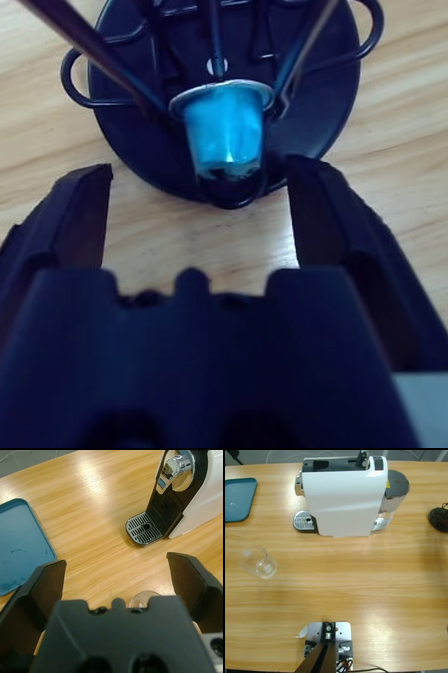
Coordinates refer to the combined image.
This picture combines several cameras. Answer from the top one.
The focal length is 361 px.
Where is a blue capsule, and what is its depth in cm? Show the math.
Pixel: (222, 134)
Edge pixels: (216, 179), (222, 82)
Span in the image = √((222 − 216)² + (179 − 82)²) = 97 px
Actual span ≈ 3.0 cm
Depth = focal length × actual span / span in the image = 361 × 3.0 / 97 = 11.2 cm
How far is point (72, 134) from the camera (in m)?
0.16
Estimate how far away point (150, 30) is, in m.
0.14
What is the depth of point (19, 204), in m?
0.17
